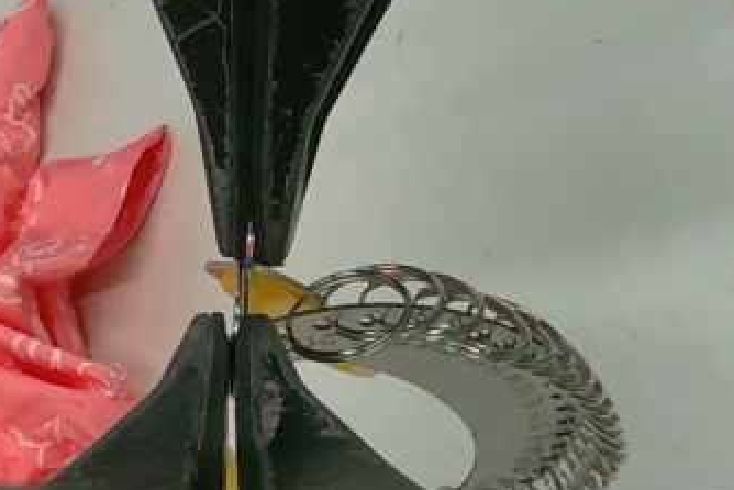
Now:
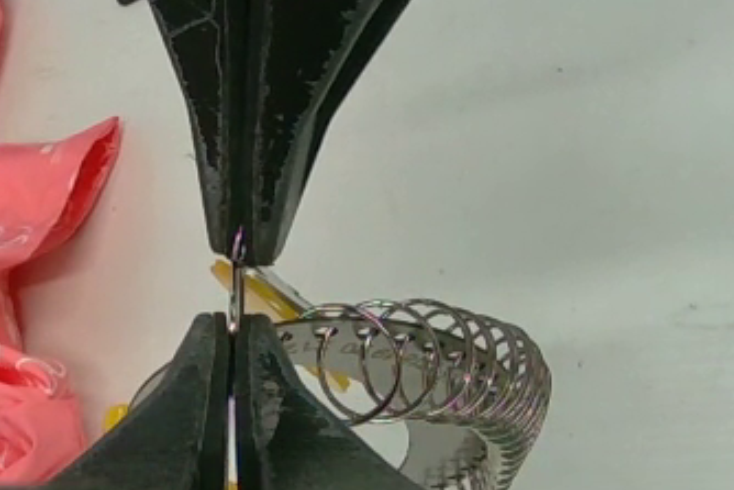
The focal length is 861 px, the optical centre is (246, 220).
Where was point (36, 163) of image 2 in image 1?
[89, 175]
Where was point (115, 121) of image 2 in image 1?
[164, 130]
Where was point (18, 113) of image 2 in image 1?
[73, 129]
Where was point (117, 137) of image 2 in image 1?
[167, 145]
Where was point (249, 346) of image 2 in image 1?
on the gripper
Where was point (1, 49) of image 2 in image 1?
[54, 69]
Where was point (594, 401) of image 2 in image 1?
[650, 373]
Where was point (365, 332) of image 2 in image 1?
moved
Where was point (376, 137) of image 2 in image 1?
[418, 124]
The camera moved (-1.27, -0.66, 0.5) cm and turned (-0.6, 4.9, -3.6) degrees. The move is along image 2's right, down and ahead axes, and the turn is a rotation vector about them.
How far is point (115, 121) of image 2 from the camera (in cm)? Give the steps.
Same point in image 1: (164, 130)
Lens distortion: small
With the camera's turn undone = (164, 130) rotated by (0.6, -4.9, 3.6) degrees = (95, 112)
Shift in x = 95 - 115 = -20 px
Pixels from centre = 95 - 246 = -151 px
Depth = (focal length * move right - pixels from centre * move ahead) / shift = (861 * (-1.27) - (-151) * 0.5) / (-20) = (-1093.47 - (-75.5)) / (-20) = -1017.97 / (-20) = 50.9 cm
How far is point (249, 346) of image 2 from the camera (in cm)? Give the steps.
Same point in image 1: it moves with the camera, so can't triangulate
Estimated depth ≈ 12.5 cm
